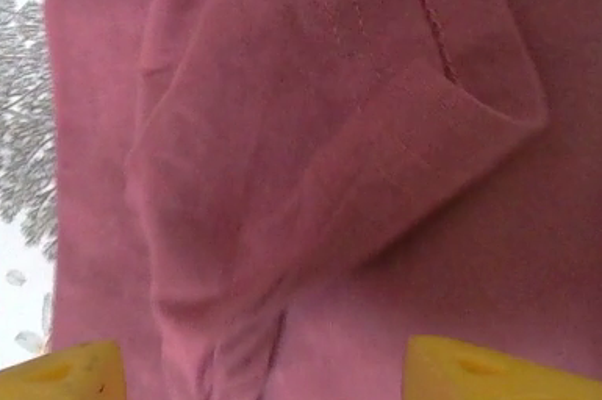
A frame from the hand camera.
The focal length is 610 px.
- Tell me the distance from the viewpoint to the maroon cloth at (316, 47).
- 0.144m
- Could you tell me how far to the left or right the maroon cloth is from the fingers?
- Right: 0.014m
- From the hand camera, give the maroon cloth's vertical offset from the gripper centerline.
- Up: 0.029m
